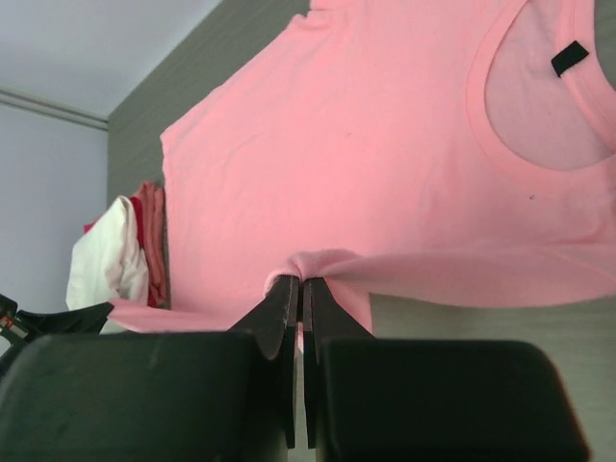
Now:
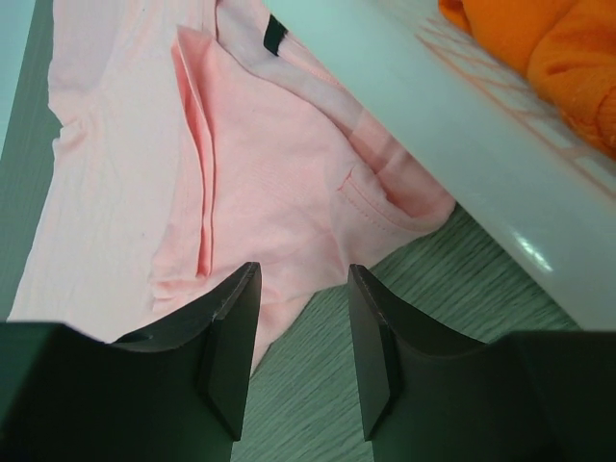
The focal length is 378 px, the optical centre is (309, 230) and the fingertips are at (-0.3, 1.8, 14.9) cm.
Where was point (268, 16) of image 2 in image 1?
[571, 40]
